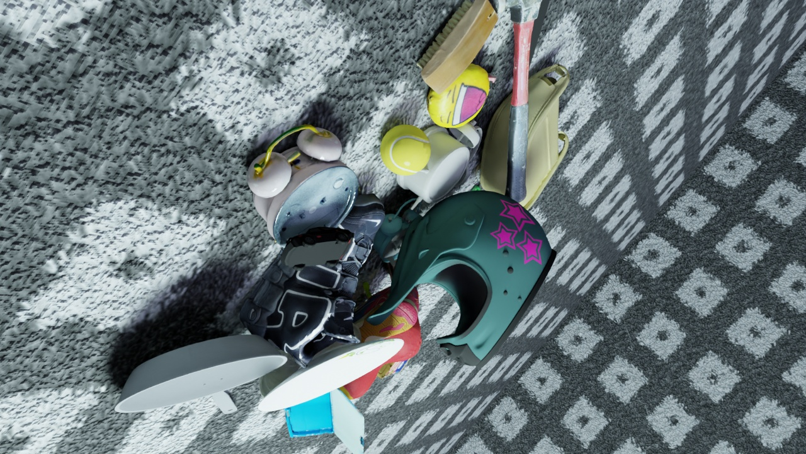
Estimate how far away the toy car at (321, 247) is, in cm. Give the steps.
Edge pixels: (282, 250), (354, 244)
Real span ≈ 8.1 cm
Span in pixels = √((354 − 282)² + (250 − 244)²) = 72 px
Focal length ≈ 580 px
Depth = focal length × real span / span in pixels = 580 × 8.1 / 72 = 65.2 cm
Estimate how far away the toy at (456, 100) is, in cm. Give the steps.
Edge pixels: (430, 118), (495, 78)
Real span ≈ 10.0 cm
Span in pixels = √((495 − 430)² + (118 − 78)²) = 76 px
Depth = focal length × real span / span in pixels = 580 × 10.0 / 76 = 76.3 cm
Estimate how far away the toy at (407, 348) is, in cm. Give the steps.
Edge pixels: (343, 391), (421, 330)
Real span ≈ 18.8 cm
Span in pixels = √((421 − 343)² + (391 − 330)²) = 99 px
Depth = focal length × real span / span in pixels = 580 × 18.8 / 99 = 110.1 cm
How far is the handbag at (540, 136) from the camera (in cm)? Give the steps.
Edge pixels: (560, 64), (503, 194)
Real span ≈ 24.1 cm
Span in pixels = √((560 − 503)² + (194 − 64)²) = 142 px
Depth = focal length × real span / span in pixels = 580 × 24.1 / 142 = 98.4 cm
